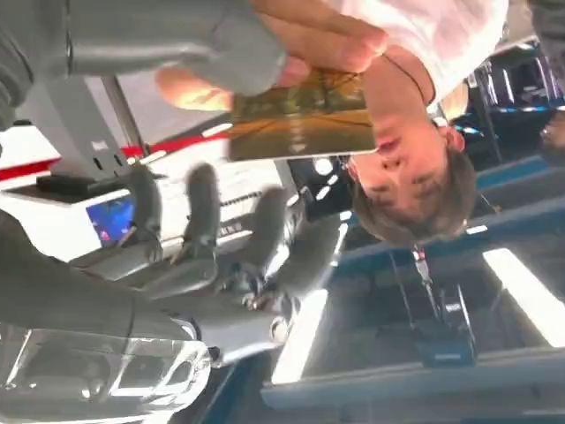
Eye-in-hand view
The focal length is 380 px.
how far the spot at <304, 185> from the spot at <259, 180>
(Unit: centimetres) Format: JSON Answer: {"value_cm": 93.9}
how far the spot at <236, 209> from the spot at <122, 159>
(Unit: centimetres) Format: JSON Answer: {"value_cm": 653.9}
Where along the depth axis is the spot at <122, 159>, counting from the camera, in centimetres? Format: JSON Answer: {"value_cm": 136.4}
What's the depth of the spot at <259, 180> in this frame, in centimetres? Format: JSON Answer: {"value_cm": 778.6}
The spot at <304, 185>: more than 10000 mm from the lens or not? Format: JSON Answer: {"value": false}
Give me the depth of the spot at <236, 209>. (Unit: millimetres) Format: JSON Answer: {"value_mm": 7890}
